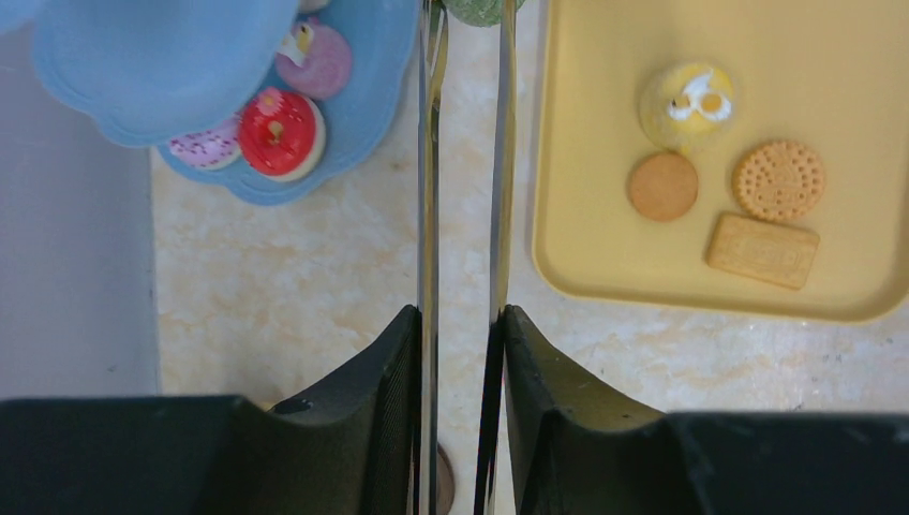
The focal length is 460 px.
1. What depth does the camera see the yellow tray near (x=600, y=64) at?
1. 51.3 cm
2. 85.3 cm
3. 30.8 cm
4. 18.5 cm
3
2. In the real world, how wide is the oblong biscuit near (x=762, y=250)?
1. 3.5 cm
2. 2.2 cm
1
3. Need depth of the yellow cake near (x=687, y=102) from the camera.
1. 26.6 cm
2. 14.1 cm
1
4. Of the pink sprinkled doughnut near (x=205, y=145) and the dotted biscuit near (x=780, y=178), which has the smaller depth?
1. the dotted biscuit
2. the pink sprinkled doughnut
1
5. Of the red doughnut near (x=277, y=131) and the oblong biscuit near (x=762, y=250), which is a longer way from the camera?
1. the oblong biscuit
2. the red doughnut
2
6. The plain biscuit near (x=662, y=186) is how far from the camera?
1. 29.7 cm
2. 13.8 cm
1
